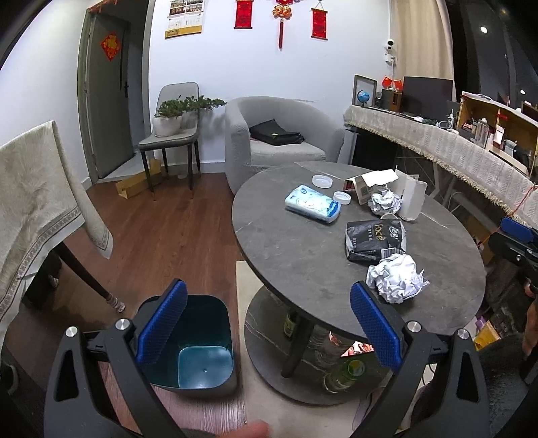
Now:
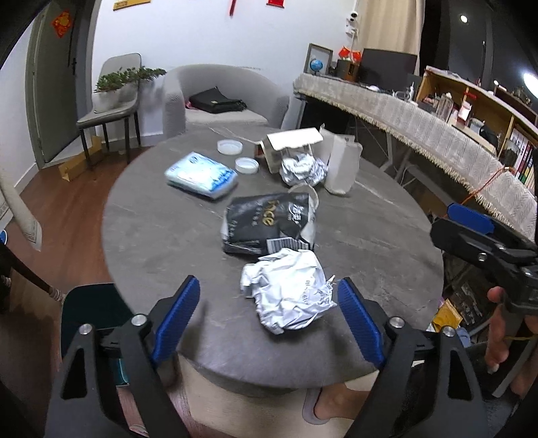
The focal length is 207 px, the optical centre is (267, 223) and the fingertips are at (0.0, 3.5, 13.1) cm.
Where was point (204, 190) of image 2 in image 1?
[322, 215]
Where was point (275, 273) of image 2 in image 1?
[393, 268]
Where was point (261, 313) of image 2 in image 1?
[387, 292]
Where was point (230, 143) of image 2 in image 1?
[321, 178]
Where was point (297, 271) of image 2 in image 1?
[405, 266]
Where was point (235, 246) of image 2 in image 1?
[359, 255]
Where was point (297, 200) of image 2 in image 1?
[393, 224]
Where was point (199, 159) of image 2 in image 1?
[308, 190]
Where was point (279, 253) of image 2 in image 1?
[392, 256]
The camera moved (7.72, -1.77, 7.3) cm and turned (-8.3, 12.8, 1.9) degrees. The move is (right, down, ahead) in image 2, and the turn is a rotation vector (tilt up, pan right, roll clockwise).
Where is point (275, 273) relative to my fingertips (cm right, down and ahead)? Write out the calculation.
Same point in image 1: (393, 268)
Lens distortion: too large to triangulate
Depth by eye ≈ 12.6 cm
Right of the camera ≈ 0.5 cm
Down from the camera ≈ 3.2 cm
From the fingertips = (right, down, depth) − fingertips = (0.5, 3.2, 12.6) − (0.0, 3.5, 13.1) = (0.5, -0.3, -0.5) cm
Would the fingertips close on that exact spot? yes
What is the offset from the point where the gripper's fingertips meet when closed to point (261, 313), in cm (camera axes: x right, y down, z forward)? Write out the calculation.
Same point in image 1: (387, 292)
Lens distortion: too large to triangulate
Depth by eye ≈ 11.6 cm
Right of the camera ≈ -0.4 cm
Down from the camera ≈ 5.4 cm
From the fingertips = (right, down, depth) − fingertips = (-0.4, 5.4, 11.6) − (0.0, 3.5, 13.1) = (-0.4, 1.9, -1.5) cm
Would the fingertips close on that exact spot? maybe
